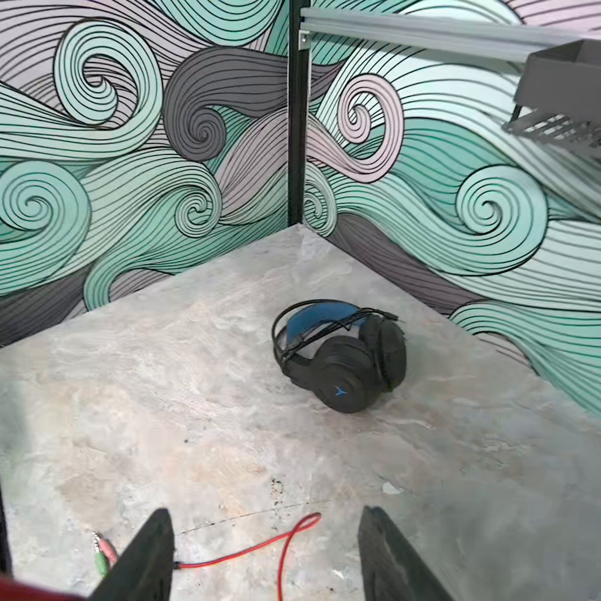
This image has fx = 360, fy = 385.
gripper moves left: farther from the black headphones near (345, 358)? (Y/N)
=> Y
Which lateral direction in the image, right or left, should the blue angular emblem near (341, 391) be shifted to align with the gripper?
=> left
